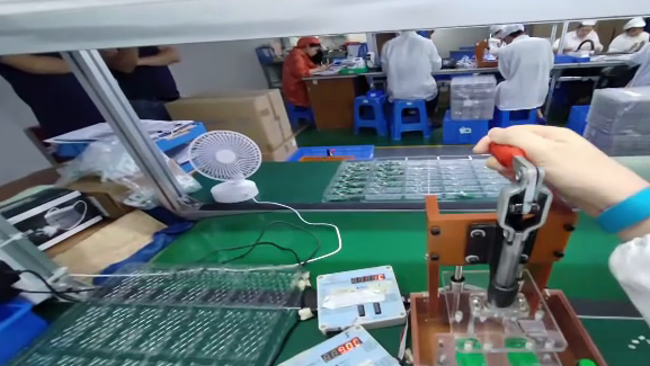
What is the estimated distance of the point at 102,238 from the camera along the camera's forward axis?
89.0cm

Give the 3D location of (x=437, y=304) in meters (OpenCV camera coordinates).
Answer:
(0.122, 0.176, 0.353)

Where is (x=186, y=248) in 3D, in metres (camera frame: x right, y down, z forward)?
(-0.348, 0.231, 0.976)

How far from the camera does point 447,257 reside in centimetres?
29.9

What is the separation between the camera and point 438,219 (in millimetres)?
287

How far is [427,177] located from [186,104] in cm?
166.9

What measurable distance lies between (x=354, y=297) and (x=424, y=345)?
14.7 cm

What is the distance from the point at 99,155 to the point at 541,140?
1.014 meters

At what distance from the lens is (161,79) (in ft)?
8.453

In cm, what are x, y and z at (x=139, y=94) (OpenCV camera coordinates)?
(-108.7, -69.8, 248.3)

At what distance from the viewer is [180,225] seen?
0.962 metres

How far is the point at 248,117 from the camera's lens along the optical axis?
2210 millimetres

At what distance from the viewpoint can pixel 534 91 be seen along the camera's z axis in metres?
3.027

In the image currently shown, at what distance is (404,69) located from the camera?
3.438 metres

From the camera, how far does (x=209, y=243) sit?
39.11 inches
